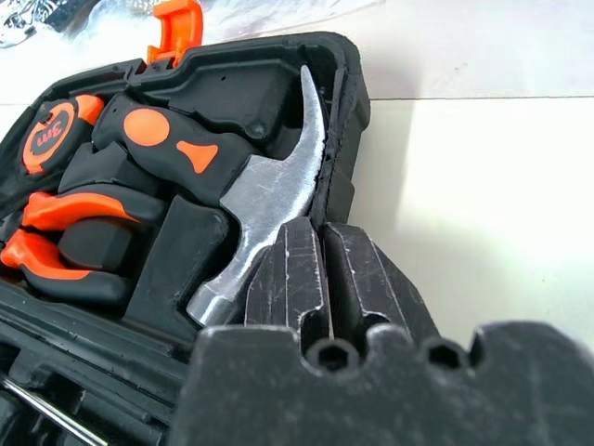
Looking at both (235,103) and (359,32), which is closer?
(235,103)

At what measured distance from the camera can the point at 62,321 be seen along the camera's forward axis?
12.2 centimetres

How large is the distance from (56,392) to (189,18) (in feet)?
0.563

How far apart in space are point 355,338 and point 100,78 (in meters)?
0.196

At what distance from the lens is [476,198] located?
0.133 metres

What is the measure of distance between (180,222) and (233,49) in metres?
0.079

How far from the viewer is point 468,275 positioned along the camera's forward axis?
0.403 feet

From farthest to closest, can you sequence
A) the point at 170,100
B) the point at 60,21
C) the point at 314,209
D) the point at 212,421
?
the point at 60,21, the point at 170,100, the point at 314,209, the point at 212,421

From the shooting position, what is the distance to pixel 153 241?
0.470 ft

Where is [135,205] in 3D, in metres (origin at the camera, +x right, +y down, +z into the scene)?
(-0.058, -0.005, 0.136)

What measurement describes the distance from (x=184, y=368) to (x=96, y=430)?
0.178 ft

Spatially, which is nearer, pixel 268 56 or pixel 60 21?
pixel 268 56

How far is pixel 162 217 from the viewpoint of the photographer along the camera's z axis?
0.449 feet

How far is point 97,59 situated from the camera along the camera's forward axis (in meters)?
0.320

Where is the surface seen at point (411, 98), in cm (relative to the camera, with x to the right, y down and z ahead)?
(5.2, -5.3, 16.4)

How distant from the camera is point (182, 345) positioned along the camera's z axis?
0.100m

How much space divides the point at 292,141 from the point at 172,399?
88 mm

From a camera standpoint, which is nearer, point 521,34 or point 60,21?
point 521,34

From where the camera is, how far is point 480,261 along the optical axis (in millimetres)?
123

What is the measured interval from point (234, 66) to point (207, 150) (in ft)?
0.166

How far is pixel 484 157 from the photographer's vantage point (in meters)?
0.138

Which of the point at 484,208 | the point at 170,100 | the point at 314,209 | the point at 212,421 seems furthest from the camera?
the point at 170,100

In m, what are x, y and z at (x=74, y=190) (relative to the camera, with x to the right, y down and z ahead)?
(-0.088, -0.011, 0.148)
